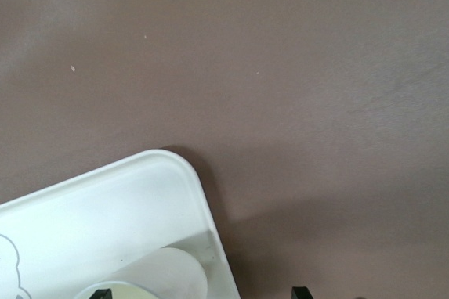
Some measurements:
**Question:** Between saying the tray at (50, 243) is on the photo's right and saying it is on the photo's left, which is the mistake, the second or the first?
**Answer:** the first

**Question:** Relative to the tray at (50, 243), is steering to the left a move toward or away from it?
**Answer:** toward

